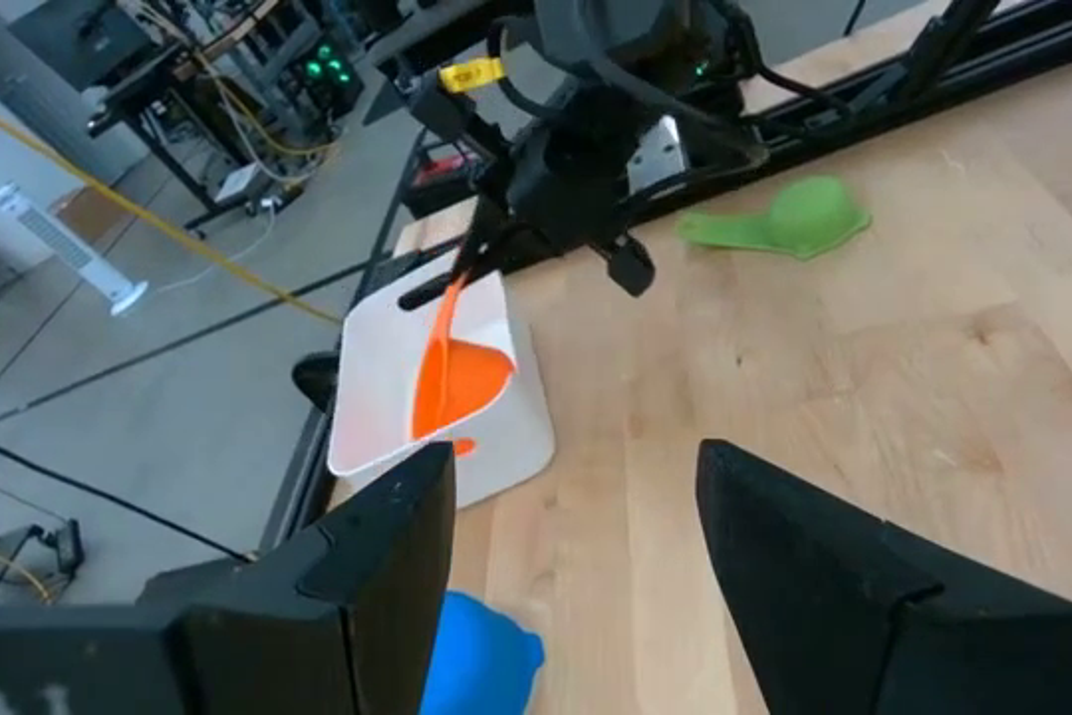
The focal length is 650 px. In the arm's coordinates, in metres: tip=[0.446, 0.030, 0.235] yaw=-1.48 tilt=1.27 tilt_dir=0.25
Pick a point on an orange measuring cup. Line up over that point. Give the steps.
Orange measuring cup: at (465, 368)
Where the gripper would land: below the picture
Gap right in the picture ≈ -0.138 m
Gap up in the picture ≈ 0.277 m
Picture right, in the arm's axes = (cos(yaw), sin(yaw)) = (cos(-1.48), sin(-1.48)) = (0.091, -0.996)
Picture up, in the arm's axes = (-sin(yaw), cos(yaw)) = (0.996, 0.091)
Move = gap right · picture right + gap up · picture up = -0.138 · (0.091, -0.996) + 0.277 · (0.996, 0.091) = (0.263, 0.163) m
Goal = tip + move = (0.446, 0.030) + (0.263, 0.163) = (0.709, 0.193) m
Length of the move = √(0.263² + 0.163²) = 0.309 m
Lined up to begin with (within 0.02 m)? 0.309 ≥ 0.02, so no
